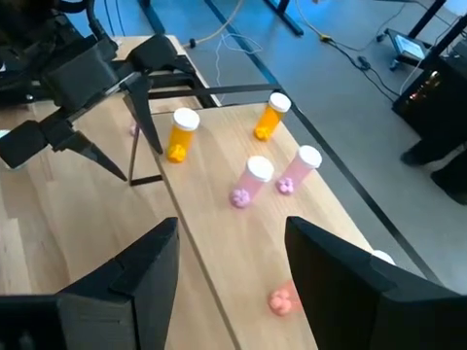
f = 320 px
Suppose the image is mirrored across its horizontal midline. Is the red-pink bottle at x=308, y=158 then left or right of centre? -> right
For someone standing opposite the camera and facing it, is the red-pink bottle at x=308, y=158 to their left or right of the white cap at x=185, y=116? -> left
